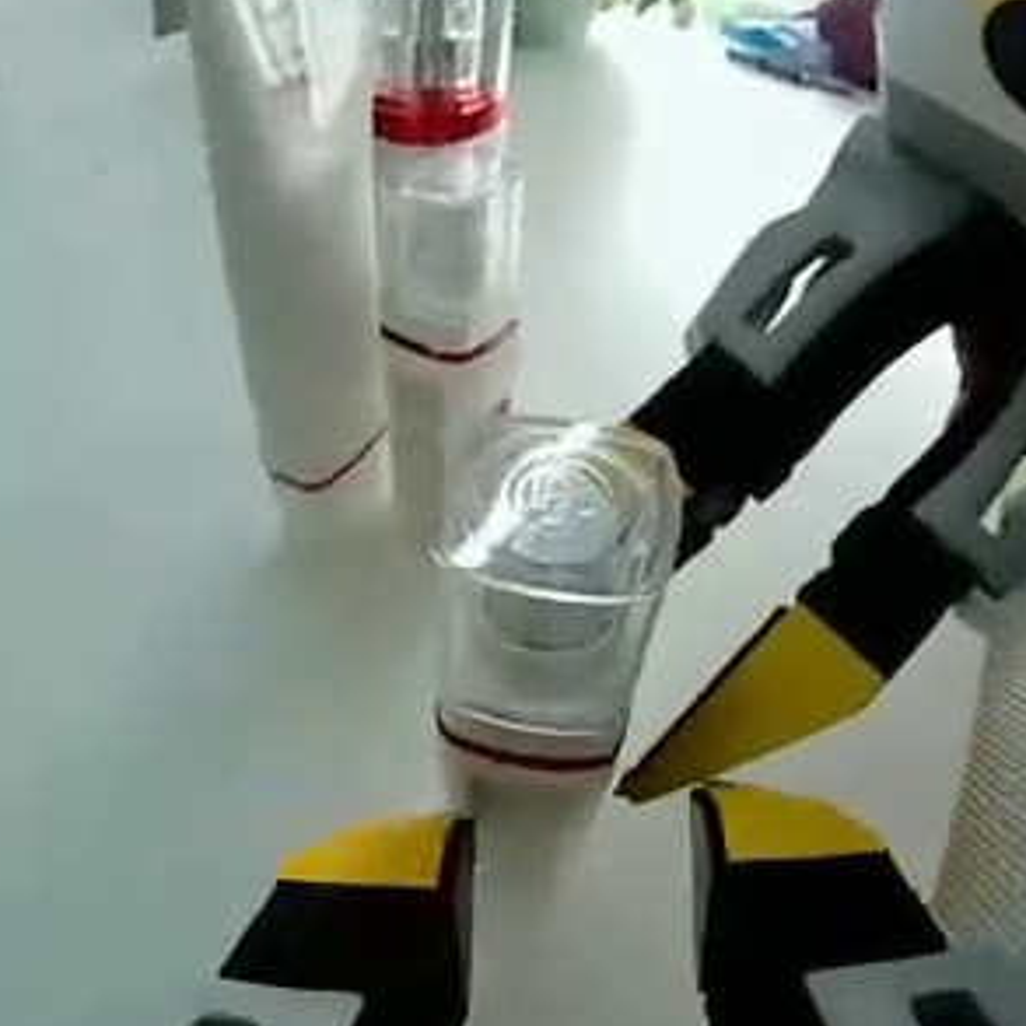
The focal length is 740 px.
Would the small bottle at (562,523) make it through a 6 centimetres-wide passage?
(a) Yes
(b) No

a

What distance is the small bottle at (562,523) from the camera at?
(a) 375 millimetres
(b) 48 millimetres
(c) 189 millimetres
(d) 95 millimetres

d

